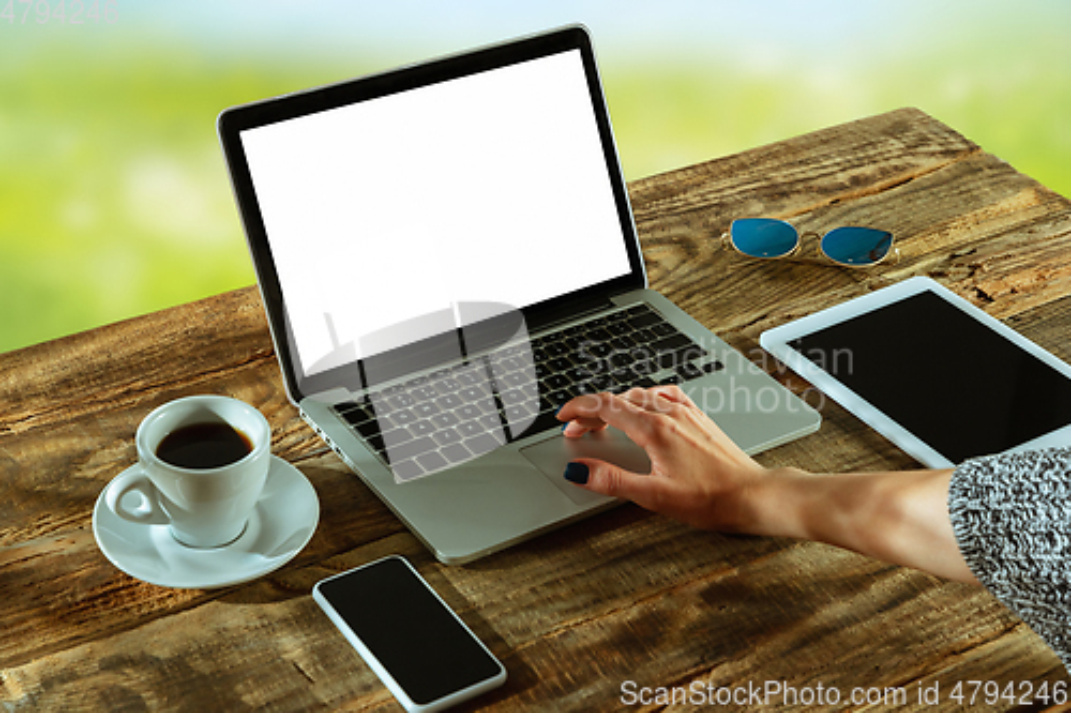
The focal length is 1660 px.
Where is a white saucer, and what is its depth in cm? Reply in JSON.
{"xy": [225, 562], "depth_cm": 106.3}
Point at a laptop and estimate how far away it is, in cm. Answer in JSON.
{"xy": [472, 287], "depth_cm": 124.6}
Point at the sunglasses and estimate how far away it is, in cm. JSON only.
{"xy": [791, 240], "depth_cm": 140.1}
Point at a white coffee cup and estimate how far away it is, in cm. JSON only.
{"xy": [195, 487], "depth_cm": 102.8}
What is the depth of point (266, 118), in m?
1.17
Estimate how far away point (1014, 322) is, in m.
1.30
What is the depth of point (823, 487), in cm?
109.3
